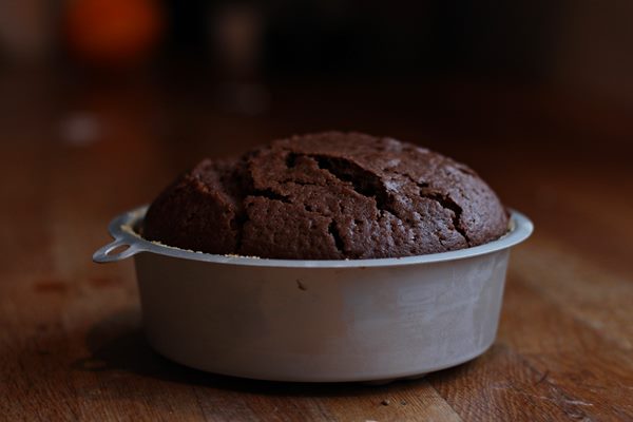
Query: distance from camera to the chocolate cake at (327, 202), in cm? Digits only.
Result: 65.3
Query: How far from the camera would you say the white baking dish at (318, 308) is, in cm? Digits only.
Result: 62.6
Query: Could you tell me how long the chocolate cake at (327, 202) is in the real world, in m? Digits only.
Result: 0.161
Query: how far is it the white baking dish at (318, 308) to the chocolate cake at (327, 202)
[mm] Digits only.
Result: 54
